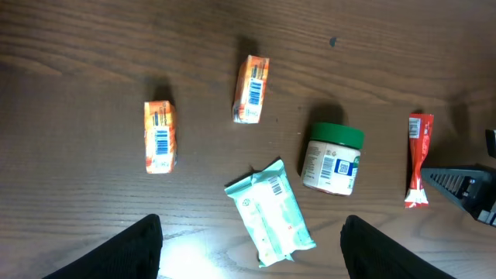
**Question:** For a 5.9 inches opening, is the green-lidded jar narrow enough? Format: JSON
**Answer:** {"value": true}

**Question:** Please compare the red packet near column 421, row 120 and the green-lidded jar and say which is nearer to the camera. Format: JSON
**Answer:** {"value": "green-lidded jar"}

